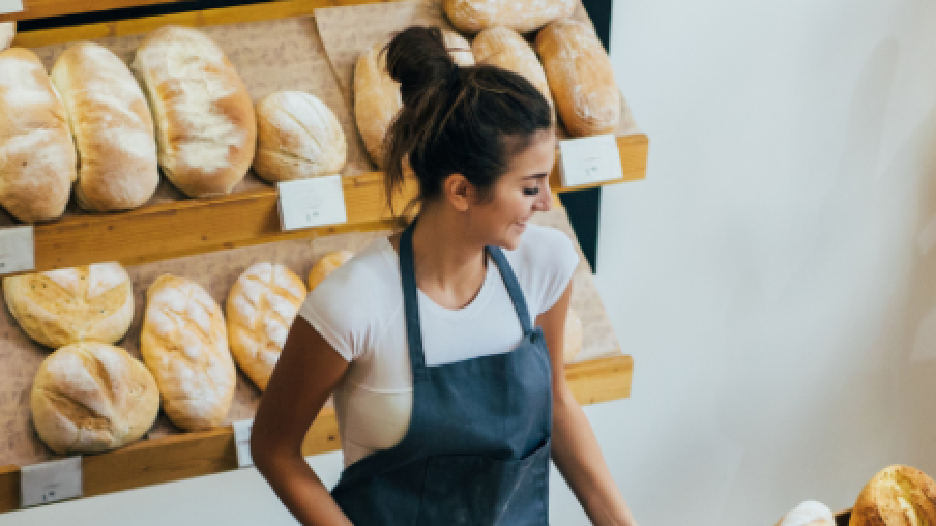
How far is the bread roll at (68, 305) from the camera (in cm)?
284.4
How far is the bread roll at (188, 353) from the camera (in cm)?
288.9
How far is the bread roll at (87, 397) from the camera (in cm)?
274.2
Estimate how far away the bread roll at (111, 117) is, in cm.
261.7
